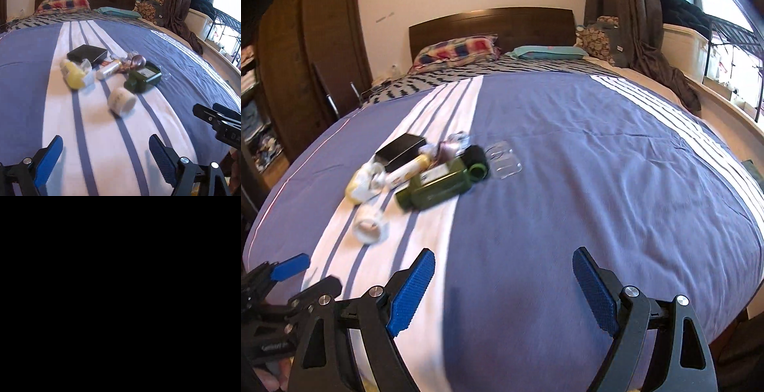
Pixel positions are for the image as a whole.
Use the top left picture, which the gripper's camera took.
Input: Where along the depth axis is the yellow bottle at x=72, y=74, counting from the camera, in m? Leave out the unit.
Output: 0.17
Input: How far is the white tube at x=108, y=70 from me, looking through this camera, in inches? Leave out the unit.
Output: 9
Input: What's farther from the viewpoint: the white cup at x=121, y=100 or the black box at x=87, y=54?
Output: black box
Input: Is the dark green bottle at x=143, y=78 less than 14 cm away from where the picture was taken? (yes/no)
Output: no
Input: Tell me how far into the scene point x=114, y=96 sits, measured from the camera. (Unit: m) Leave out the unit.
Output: 0.15
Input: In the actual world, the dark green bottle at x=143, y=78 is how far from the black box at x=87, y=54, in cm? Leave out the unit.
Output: 13
